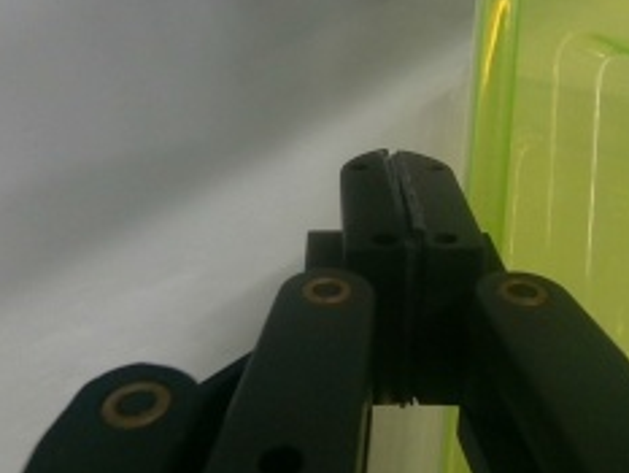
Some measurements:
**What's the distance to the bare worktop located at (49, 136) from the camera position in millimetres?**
approximately 127mm

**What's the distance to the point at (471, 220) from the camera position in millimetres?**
approximately 90mm

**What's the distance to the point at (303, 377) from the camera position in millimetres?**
approximately 64mm

